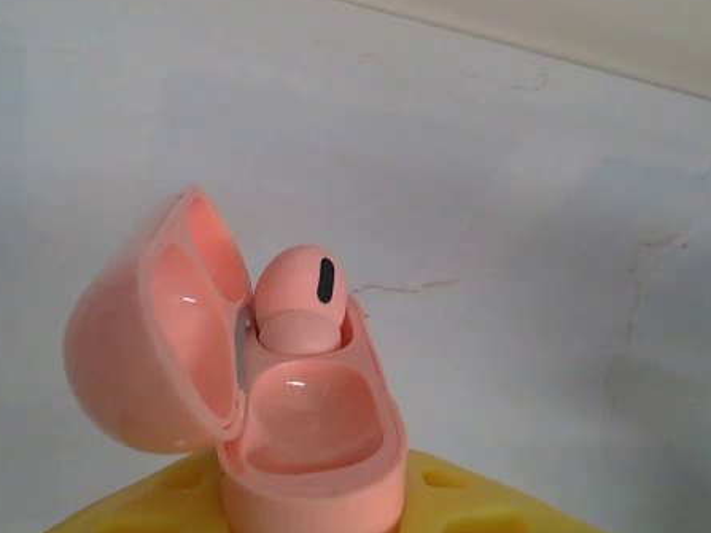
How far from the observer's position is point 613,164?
0.53m

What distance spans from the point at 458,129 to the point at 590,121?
0.16 m

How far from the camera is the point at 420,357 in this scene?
12.60 inches

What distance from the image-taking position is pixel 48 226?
10.86 inches

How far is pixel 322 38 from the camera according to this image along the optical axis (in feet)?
1.52

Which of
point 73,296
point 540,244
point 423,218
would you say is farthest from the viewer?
point 540,244

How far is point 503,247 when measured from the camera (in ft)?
1.31

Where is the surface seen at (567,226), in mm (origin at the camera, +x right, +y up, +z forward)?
(146, 28, 444)

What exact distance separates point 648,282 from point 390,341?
0.728ft

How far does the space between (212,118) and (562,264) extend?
24.0 cm

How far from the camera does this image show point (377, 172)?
0.40m

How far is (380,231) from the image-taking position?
364 millimetres

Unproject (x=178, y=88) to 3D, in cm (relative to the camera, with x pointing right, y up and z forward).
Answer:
(-10.6, 10.7, 36.7)

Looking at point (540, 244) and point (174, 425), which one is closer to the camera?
point (174, 425)

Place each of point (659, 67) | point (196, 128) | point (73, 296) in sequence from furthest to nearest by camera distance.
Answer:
point (659, 67), point (196, 128), point (73, 296)

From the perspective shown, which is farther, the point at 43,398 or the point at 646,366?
the point at 646,366

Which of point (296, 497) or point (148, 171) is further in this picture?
point (148, 171)

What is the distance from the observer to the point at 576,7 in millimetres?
605

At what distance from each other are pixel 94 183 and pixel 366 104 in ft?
0.67

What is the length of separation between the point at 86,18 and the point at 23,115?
0.328 ft

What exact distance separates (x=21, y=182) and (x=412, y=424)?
21.6 centimetres

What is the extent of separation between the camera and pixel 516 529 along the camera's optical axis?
0.243 ft

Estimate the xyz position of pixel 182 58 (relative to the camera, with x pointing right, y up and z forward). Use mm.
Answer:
(-110, 132, 385)
